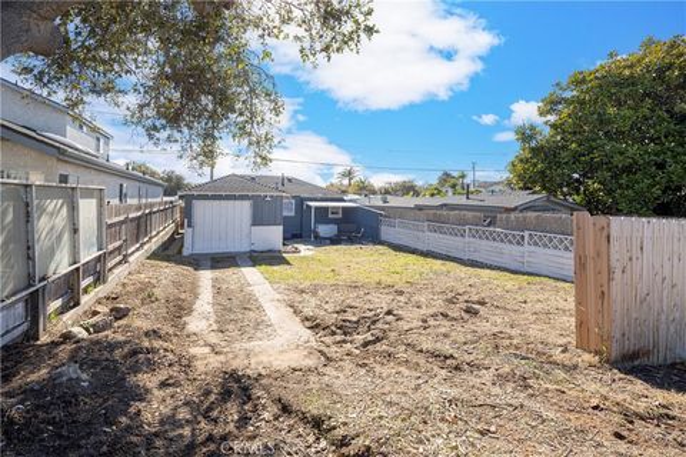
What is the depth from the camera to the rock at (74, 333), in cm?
511.3
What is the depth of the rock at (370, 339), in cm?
608.4
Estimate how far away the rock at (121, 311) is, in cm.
647.7
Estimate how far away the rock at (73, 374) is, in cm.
394.3
